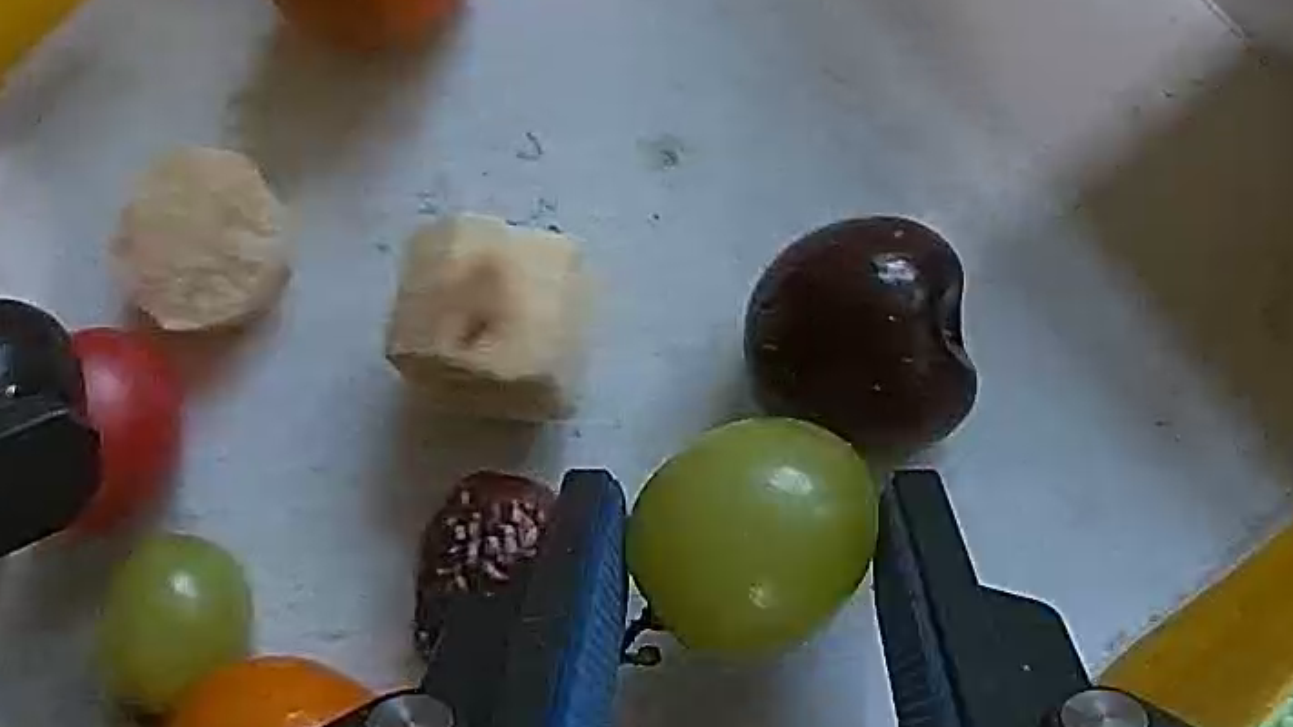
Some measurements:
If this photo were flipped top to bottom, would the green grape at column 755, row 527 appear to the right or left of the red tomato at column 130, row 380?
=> right
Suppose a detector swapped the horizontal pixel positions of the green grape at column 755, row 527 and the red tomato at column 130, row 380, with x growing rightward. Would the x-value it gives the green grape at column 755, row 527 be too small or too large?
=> too small
